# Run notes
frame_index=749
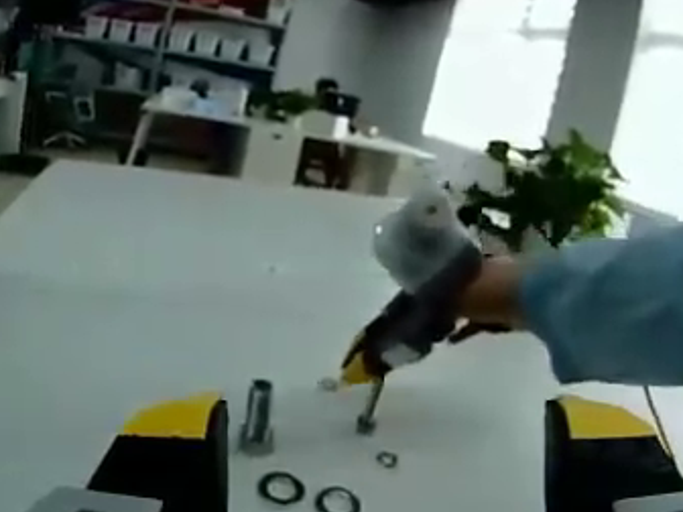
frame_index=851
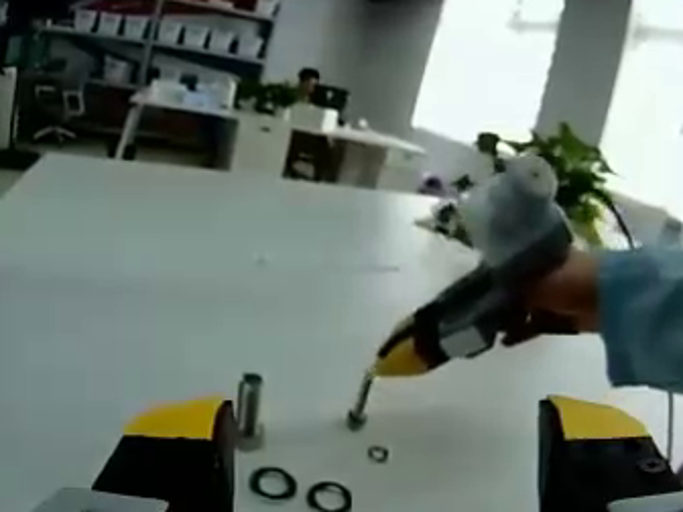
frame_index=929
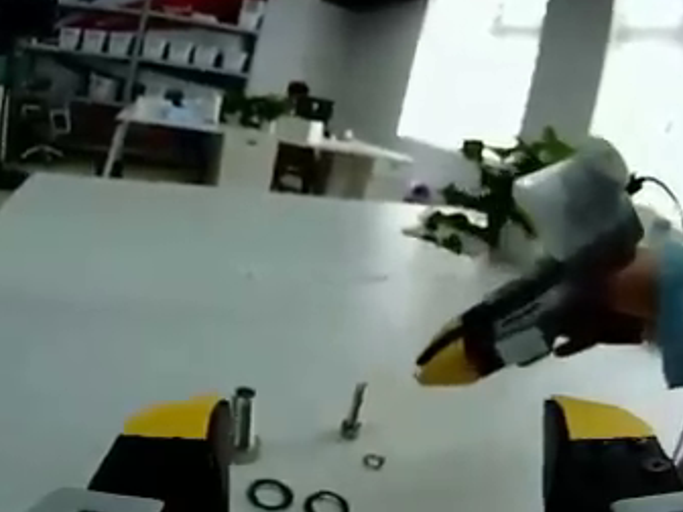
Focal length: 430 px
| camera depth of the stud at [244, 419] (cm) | 32 |
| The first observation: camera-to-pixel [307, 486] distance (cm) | 31 |
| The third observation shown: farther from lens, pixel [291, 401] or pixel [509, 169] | pixel [509, 169] |
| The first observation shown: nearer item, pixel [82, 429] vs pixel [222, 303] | pixel [82, 429] |
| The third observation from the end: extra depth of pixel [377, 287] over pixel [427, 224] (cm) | 41 |
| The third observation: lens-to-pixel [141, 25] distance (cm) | 446 |
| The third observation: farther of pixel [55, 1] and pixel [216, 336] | pixel [55, 1] |
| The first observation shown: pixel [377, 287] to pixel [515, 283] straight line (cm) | 41 |
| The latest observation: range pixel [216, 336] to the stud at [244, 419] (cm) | 20 |
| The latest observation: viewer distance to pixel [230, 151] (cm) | 304 |
